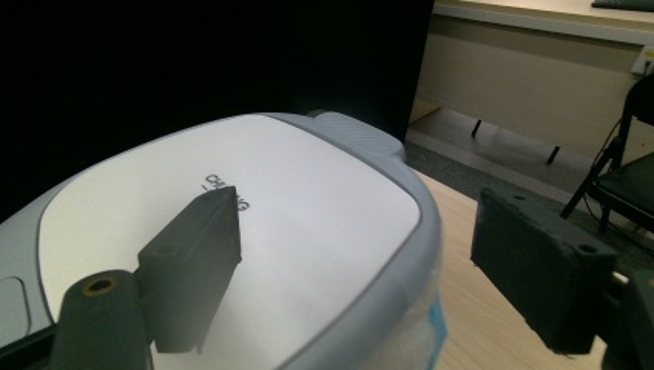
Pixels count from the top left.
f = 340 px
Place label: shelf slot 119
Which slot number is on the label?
The label gives slot number 119.
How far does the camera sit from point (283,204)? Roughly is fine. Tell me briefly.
Looks like 0.16 m.
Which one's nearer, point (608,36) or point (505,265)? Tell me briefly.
It's point (505,265).
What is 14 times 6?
14 times 6 is 84.
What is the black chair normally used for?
It is normally used for sitting on.
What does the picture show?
It shows a gripper's two dark fingers above a white and grey-blue container on a wooden surface in a room.
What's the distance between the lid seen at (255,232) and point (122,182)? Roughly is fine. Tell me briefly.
Approximately 0.09 m.
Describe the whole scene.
Two dark gripper fingers reach in over a rounded container with a white top and a grey-blue rim, standing on a light wooden surface. A large black area fills the upper left. In the background on the right there are a black chair and a pale desk or counter.
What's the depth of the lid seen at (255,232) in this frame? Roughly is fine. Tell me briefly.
Around 0.15 m.
